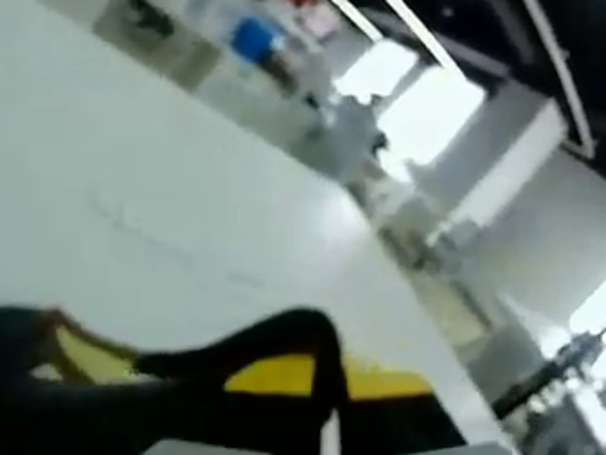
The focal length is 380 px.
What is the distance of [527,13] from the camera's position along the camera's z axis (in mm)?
2667

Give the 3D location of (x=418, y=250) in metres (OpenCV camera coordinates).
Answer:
(1.201, 0.256, 3.893)

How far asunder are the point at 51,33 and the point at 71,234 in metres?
0.53

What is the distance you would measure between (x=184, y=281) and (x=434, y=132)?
515.2cm

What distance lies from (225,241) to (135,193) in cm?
14.2

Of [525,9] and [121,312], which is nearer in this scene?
[121,312]

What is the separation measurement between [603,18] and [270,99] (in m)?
2.71

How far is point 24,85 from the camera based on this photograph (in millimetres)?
408

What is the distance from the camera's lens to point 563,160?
4.16m

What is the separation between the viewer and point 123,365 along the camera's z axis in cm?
26.7

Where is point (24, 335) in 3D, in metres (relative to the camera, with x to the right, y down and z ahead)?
(-0.202, 0.082, 0.215)

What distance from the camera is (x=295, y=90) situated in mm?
2476

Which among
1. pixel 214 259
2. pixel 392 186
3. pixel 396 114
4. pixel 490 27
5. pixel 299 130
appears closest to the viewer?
pixel 214 259

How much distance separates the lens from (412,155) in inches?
198.67

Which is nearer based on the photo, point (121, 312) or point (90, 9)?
point (121, 312)

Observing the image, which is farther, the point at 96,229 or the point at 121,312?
the point at 96,229

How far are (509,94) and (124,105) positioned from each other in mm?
4734

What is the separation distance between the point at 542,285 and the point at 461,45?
10.848ft

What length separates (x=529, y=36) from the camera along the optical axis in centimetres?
298.7

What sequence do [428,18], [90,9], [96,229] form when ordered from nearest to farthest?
[96,229]
[90,9]
[428,18]

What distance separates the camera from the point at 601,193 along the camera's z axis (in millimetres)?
3671

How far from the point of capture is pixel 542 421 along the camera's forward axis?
1830mm

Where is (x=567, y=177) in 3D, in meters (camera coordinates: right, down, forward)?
(3.400, -0.585, 4.062)
